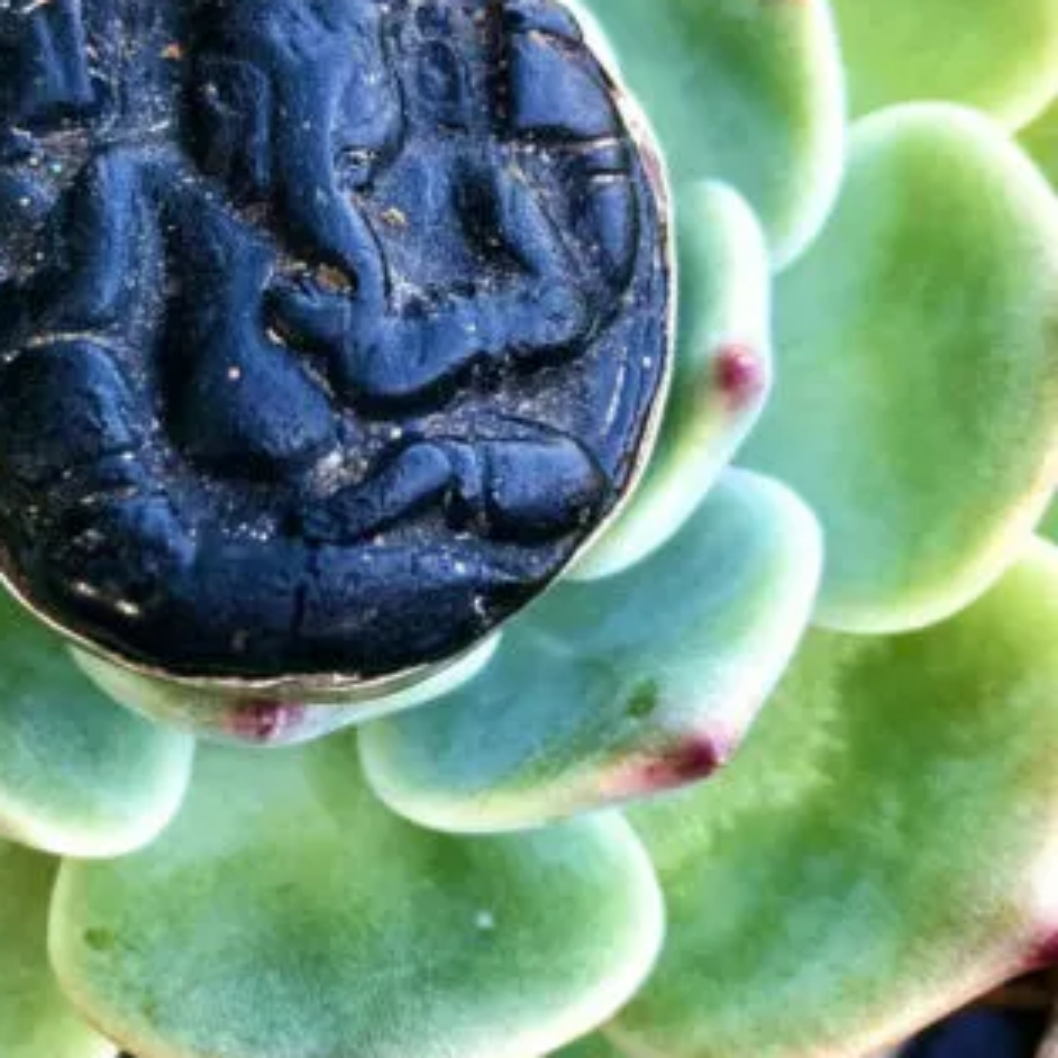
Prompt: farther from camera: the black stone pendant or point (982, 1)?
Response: Point (982, 1)

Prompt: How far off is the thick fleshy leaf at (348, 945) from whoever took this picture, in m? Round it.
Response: About 0.12 m

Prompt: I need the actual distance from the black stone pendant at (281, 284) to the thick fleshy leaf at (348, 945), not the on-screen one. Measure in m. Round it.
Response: About 0.03 m

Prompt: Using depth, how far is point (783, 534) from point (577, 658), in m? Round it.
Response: About 0.01 m

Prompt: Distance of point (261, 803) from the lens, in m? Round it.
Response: About 0.12 m

